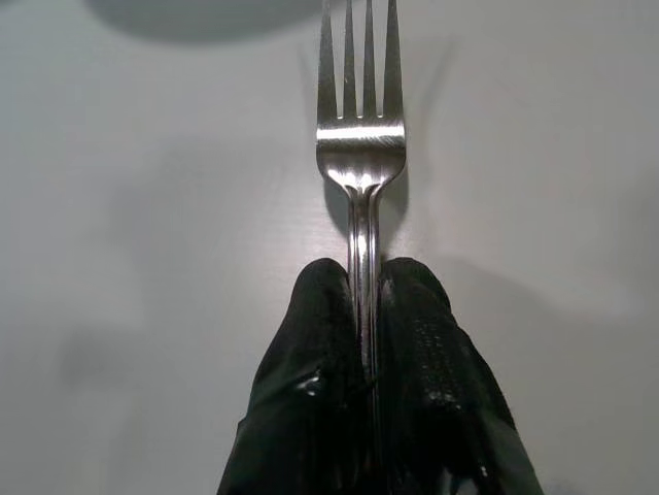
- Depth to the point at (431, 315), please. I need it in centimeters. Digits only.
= 7.3
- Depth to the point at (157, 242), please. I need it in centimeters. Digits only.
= 12.6
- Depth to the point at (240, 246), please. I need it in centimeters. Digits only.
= 12.3
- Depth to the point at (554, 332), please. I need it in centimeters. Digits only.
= 10.6
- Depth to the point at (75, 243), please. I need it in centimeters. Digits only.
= 12.8
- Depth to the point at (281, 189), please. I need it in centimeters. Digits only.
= 12.8
